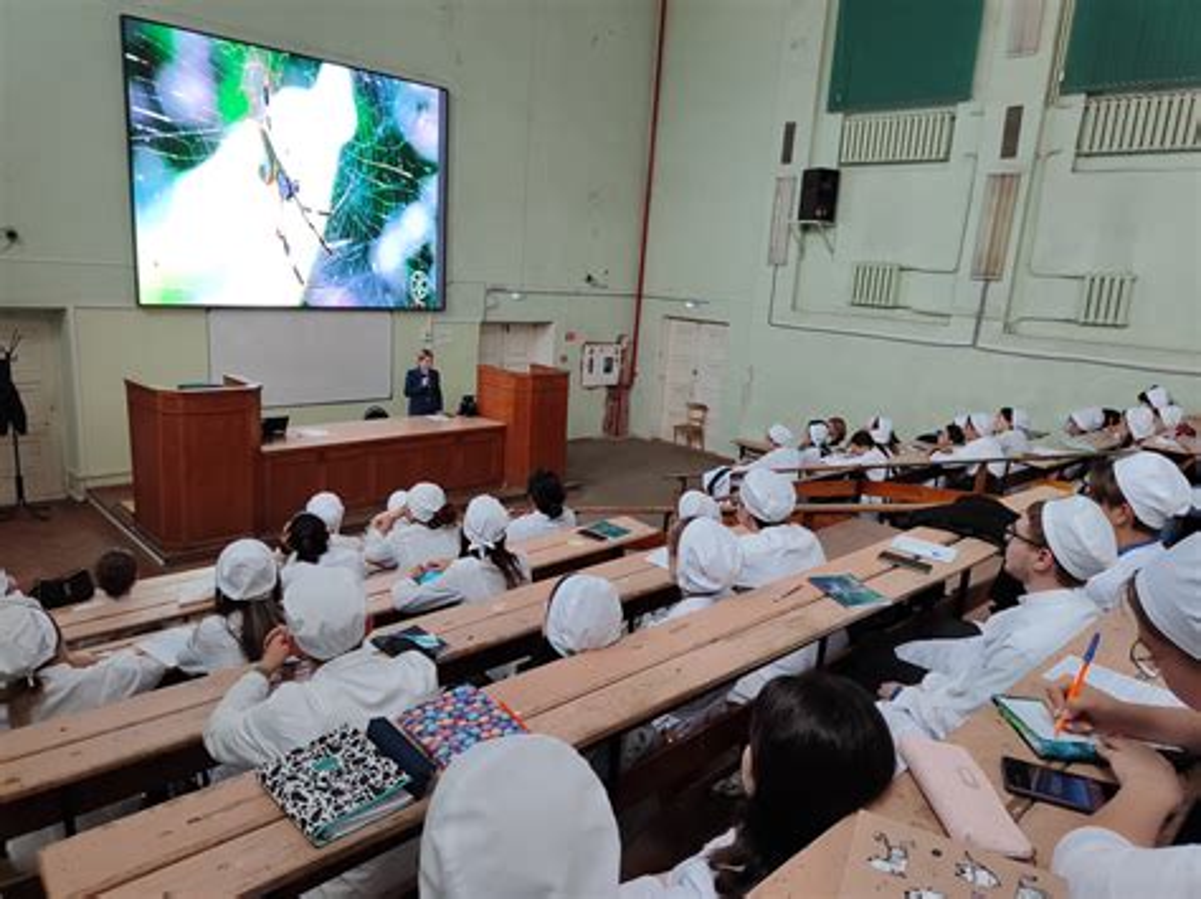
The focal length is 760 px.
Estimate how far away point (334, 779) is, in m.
1.618
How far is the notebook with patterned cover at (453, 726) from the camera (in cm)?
184.2
